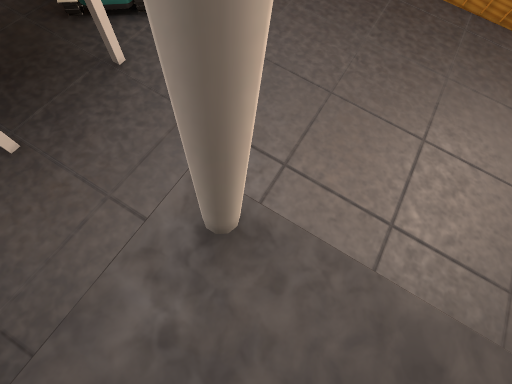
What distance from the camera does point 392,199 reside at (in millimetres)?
1342

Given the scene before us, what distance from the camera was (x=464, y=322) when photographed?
1.139 m

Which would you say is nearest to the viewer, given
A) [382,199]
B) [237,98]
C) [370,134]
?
[237,98]

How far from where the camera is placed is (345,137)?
1.467m

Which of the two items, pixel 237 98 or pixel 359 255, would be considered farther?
pixel 359 255

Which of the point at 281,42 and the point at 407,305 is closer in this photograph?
the point at 407,305

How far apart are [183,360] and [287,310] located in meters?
0.111

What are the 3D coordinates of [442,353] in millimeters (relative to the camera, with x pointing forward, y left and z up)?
(276, -195, -169)

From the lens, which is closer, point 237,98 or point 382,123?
point 237,98

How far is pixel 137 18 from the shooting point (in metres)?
1.668

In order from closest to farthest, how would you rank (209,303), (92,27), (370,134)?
1. (209,303)
2. (370,134)
3. (92,27)

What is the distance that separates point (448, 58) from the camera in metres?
1.830

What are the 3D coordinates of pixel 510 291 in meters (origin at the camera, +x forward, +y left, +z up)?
(1.215, -1.174, -0.459)

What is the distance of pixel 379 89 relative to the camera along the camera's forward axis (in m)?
1.642

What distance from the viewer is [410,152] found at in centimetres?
147.3

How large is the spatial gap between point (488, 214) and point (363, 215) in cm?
68.3

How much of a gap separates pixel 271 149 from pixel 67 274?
1.056 m

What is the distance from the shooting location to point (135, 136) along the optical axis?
1.332 metres

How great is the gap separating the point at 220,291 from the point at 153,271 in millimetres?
74

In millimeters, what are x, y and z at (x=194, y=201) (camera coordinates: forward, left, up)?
(313, 73, -11)

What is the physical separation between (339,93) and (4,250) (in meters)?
1.813

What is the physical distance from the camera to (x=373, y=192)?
1.347 metres

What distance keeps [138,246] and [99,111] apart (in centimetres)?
136.7
